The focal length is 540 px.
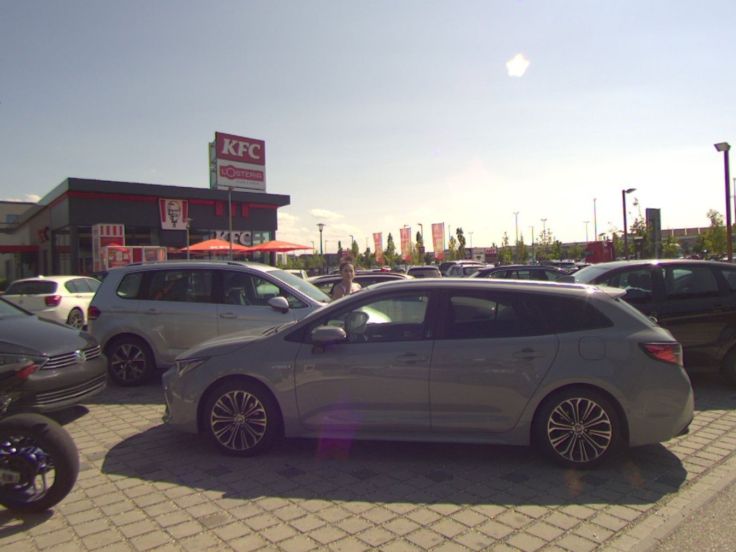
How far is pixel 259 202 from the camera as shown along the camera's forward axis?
39921 mm

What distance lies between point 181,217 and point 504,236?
3125 cm

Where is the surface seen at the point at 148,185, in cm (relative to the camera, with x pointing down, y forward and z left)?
(-541, 3361, 1364)

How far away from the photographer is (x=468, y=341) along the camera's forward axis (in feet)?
18.8

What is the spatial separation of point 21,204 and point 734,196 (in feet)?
224

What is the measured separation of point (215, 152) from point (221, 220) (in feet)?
122

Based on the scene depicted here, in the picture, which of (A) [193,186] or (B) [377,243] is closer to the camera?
(A) [193,186]

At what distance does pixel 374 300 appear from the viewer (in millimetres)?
4617

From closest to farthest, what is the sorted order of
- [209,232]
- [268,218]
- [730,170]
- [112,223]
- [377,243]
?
[730,170] < [112,223] < [209,232] < [268,218] < [377,243]

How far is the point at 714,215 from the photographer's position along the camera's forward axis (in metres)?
64.0

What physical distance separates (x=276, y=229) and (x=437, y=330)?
37.8 meters

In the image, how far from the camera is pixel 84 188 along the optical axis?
31257 mm

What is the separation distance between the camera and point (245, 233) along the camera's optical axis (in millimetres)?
39440

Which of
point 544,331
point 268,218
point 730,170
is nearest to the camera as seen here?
point 544,331

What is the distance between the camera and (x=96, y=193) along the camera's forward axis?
108 ft

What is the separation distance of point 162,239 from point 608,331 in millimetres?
35191

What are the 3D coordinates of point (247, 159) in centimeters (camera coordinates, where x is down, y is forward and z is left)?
(-1570, 7597, 1701)

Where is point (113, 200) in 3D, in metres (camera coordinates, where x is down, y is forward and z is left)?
(-4.53, 33.60, 15.86)

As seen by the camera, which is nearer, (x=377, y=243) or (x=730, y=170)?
(x=730, y=170)

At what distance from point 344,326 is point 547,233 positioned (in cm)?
4776

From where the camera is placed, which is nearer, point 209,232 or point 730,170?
point 730,170

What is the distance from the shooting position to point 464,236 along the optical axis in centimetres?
7161

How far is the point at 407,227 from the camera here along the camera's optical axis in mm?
69138
